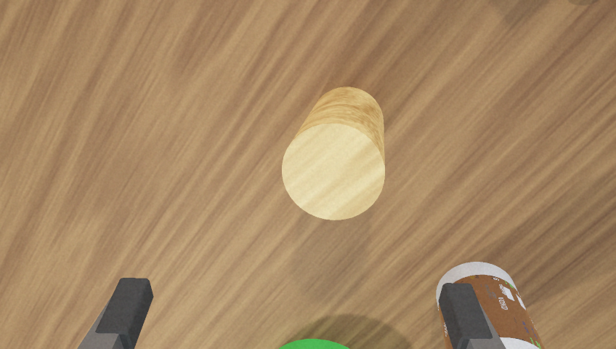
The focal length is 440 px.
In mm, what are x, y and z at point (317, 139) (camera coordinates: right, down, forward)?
(4, -15, 187)

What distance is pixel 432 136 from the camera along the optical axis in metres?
0.27

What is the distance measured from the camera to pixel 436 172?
27.4cm

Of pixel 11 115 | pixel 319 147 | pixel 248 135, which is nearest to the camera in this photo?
pixel 319 147

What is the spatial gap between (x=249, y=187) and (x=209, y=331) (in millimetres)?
131

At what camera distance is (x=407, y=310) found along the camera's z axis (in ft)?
1.03

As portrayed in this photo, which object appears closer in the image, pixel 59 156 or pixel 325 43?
pixel 325 43

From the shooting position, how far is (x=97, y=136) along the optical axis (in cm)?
30.1

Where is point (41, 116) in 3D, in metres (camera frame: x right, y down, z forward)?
(-0.183, -0.040, 0.302)

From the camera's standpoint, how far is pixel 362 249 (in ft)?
0.99

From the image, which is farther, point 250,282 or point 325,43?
point 250,282

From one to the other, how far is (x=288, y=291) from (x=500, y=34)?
0.715ft

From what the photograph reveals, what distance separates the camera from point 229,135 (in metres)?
0.29

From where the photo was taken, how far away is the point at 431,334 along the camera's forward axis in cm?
31.8

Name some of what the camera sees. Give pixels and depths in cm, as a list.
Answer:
- cylinder (337, 156): 18.9 cm

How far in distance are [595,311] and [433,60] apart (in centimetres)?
20.0

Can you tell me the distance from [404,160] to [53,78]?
23.5 centimetres

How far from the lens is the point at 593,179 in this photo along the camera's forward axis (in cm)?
26.1
